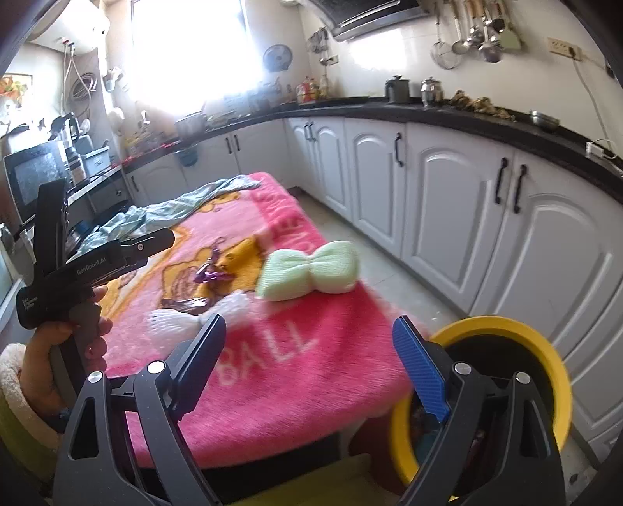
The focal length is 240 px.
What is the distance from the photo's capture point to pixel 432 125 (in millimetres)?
566

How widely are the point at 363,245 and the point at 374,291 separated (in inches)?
40.24

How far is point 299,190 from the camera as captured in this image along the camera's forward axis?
1.967 m

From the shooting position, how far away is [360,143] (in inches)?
37.35

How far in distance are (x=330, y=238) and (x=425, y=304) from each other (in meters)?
0.692

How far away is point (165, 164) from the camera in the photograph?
1400 millimetres

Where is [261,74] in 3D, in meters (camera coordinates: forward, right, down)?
(1.744, -0.458, -1.722)

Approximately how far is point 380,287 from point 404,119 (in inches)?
28.23

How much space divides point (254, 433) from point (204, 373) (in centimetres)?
13.9

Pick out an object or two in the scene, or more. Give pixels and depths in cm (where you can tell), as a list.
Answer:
- brown wrapper (182, 304): 30.4 cm
- yellow-rimmed bin (545, 350)
- purple wrapper (210, 274): 32.3 cm

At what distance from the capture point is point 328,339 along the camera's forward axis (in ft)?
0.789

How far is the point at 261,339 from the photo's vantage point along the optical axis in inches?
10.20

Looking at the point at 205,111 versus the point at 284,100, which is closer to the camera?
the point at 205,111

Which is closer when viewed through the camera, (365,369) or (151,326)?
(365,369)

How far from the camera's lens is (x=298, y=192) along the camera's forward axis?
1965mm

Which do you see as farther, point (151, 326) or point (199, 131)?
point (199, 131)

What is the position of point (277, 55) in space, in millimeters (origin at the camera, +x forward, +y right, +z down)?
(1667, -303, -1923)

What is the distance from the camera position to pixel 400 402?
213mm
